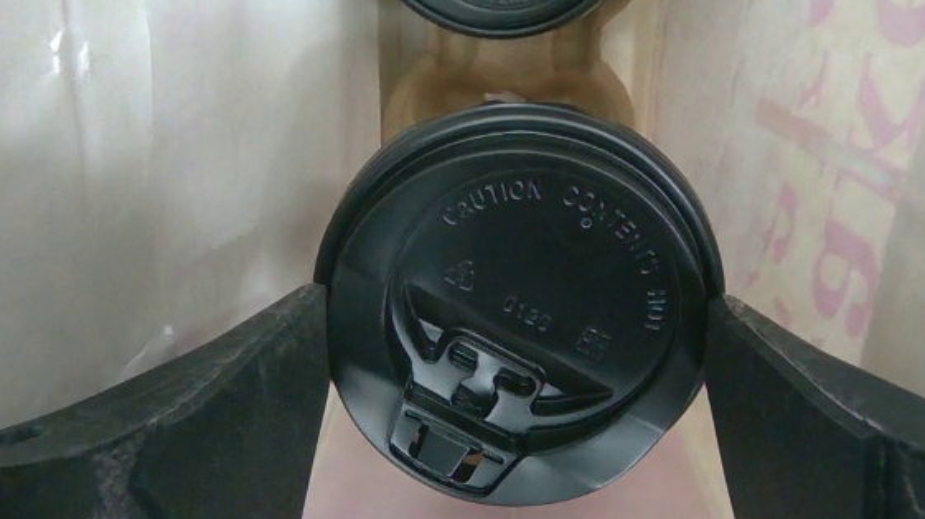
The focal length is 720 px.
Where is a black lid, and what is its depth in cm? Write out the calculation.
Position in the image: (518, 259)
Edge pixels: (489, 105), (556, 500)
Span in the image = √((556 - 489)² + (500 - 105)²) = 401 px
Actual span ≈ 8.4 cm
Depth = focal length · actual span / span in the image = 720 · 8.4 / 401 = 15.1 cm
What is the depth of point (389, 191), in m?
0.14
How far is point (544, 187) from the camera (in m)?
0.14
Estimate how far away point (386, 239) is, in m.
0.14
